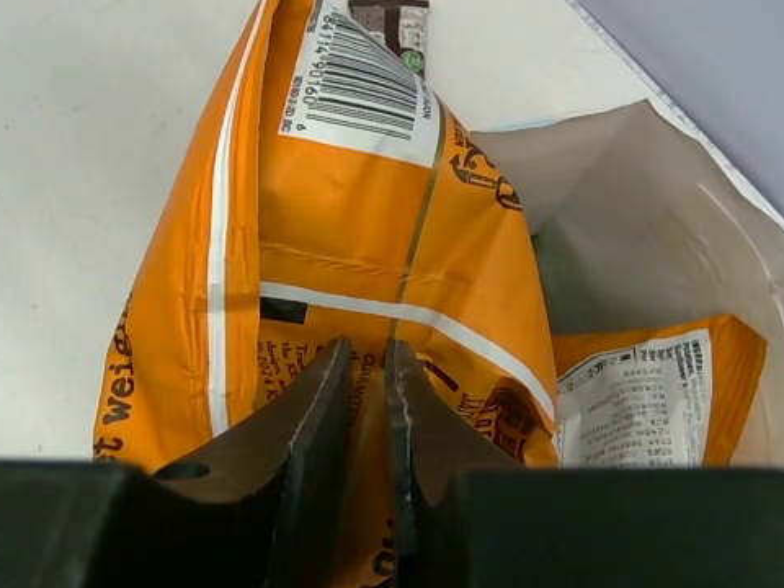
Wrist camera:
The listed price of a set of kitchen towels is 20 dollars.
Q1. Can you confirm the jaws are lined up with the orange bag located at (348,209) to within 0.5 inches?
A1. No.

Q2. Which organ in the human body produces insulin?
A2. The pancreas produces insulin in the human body.

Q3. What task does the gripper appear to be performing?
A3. The gripper appears to be handling a packaged item as part of packing or unpacking a bag.

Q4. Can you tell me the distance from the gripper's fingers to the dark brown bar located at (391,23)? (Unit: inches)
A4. 15.5 inches.

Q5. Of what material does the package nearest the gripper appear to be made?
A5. It appears to be made of thin, flexible plastic film.

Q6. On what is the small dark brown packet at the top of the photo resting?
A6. On the white surface

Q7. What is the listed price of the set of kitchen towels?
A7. The listed price of the set of kitchen towels is 20 dollars.

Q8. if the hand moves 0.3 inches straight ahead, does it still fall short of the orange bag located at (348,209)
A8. Yes.

